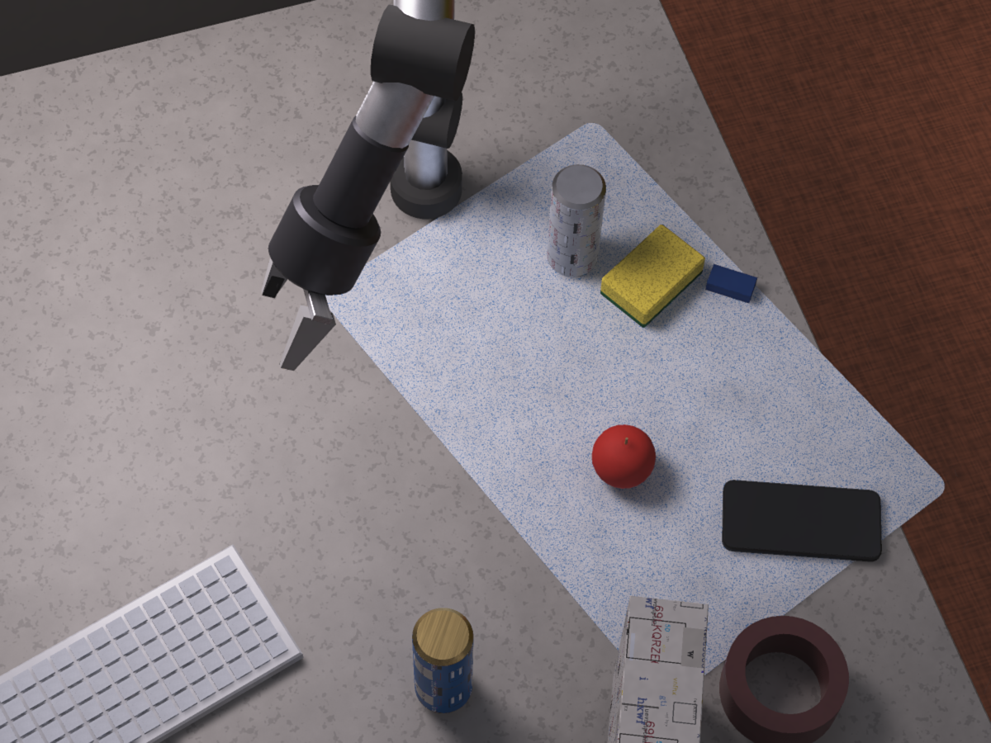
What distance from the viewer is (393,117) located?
4.735 ft

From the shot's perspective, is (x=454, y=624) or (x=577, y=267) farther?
(x=577, y=267)

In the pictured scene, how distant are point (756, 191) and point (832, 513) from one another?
996mm

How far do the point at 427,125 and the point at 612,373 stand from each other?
1.009ft

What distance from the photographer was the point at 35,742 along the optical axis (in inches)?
70.08

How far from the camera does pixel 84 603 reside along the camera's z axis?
1862 millimetres

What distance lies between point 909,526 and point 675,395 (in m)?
0.725

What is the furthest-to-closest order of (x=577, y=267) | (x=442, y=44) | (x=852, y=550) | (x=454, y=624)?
(x=577, y=267)
(x=852, y=550)
(x=454, y=624)
(x=442, y=44)

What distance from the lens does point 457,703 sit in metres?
1.801

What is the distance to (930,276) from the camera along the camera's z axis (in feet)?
9.066

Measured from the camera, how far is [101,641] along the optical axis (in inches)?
71.92

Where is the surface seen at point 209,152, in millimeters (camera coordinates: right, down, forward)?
(-303, -232, 2107)

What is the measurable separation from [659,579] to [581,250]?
0.343m

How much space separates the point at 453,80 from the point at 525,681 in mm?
651

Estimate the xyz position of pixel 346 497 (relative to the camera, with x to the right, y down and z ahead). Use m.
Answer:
(-0.144, 0.122, 1.919)

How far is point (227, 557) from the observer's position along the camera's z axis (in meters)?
1.868

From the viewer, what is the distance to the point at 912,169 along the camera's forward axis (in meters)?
2.848

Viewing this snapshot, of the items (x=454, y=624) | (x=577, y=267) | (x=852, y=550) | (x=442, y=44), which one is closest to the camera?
(x=442, y=44)

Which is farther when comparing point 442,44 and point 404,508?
point 404,508

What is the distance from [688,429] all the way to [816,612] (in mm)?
222

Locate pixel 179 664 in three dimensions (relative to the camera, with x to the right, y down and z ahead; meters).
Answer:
(-0.289, 0.268, 1.817)

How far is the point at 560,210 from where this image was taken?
6.358ft

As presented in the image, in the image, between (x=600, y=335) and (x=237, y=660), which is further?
(x=600, y=335)
